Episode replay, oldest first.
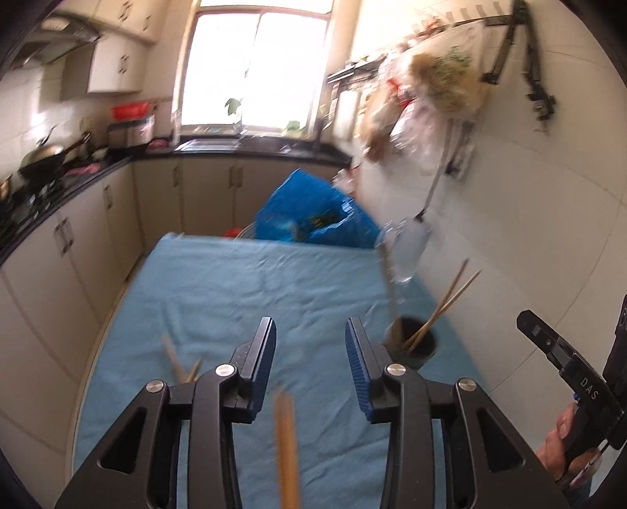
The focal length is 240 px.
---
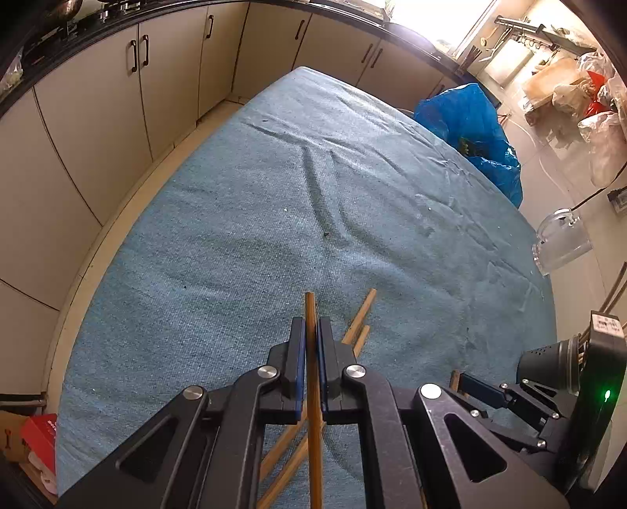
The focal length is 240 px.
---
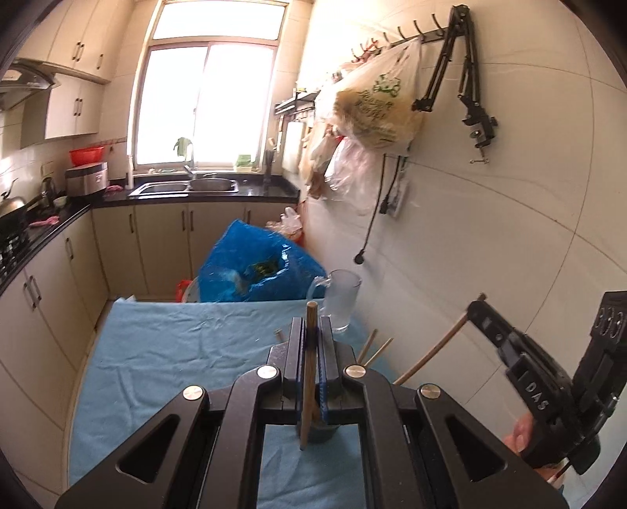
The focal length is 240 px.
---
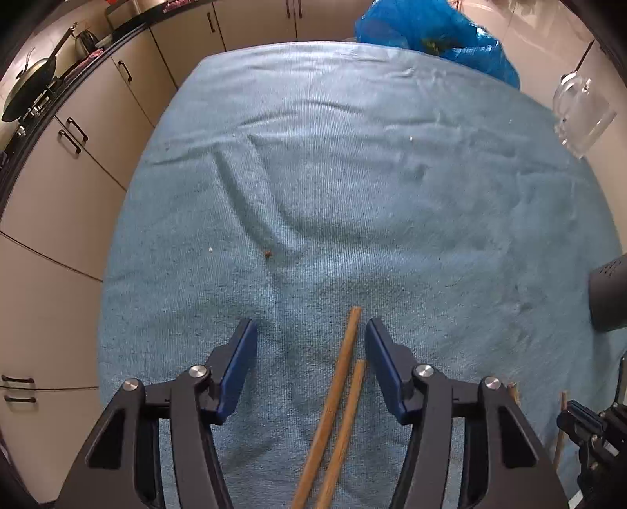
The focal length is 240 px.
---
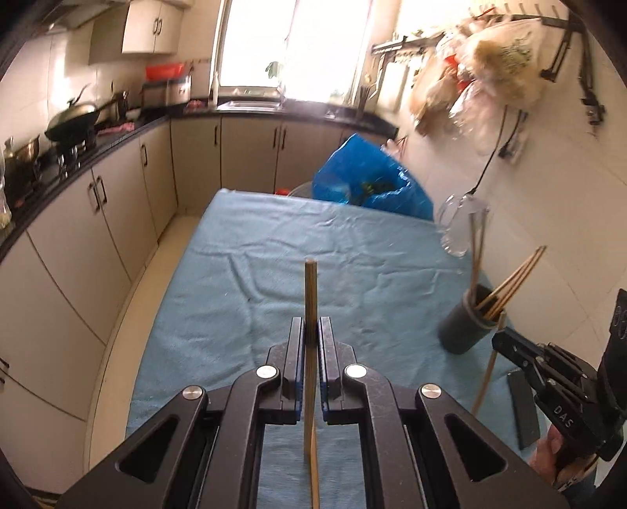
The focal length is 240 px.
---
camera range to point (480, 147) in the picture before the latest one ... 17 centimeters.
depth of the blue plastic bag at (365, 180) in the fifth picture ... 86 centimeters.
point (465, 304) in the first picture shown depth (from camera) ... 57 centimeters.
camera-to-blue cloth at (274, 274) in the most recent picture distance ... 40 centimeters.
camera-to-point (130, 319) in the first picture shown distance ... 33 centimeters.
